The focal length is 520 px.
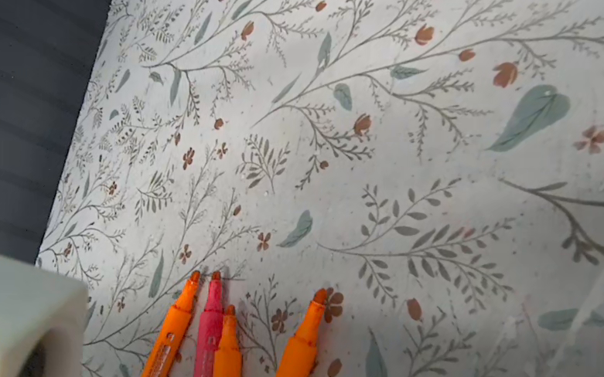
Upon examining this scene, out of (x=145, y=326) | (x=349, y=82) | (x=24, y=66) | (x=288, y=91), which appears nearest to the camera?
(x=349, y=82)

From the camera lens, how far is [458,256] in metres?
0.225

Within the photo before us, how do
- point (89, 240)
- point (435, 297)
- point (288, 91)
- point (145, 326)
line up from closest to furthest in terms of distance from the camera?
point (435, 297), point (288, 91), point (145, 326), point (89, 240)

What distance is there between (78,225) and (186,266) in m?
0.221

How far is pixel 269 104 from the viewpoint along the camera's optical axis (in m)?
0.357

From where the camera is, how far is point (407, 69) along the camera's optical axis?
28.0 centimetres

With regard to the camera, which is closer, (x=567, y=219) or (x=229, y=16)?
(x=567, y=219)

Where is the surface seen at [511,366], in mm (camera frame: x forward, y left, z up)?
(196, -75, -61)

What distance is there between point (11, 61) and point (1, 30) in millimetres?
37

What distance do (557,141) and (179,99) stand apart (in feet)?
1.073

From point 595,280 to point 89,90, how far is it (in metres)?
0.613

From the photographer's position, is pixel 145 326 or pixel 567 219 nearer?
pixel 567 219

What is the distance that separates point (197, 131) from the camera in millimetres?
415

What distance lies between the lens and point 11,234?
60.8 centimetres

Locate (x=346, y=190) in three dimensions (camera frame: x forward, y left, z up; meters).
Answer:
(0.282, -0.022, -0.001)

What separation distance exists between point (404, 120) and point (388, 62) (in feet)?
0.125

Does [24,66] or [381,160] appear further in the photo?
[24,66]

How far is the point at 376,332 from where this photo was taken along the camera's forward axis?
0.786ft

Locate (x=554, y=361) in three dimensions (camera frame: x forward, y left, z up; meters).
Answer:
(0.187, -0.086, -0.056)

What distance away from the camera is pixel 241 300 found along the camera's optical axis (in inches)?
12.25

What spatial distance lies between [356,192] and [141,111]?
0.307 m

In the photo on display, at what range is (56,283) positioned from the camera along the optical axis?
0.088 metres

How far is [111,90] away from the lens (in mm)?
585
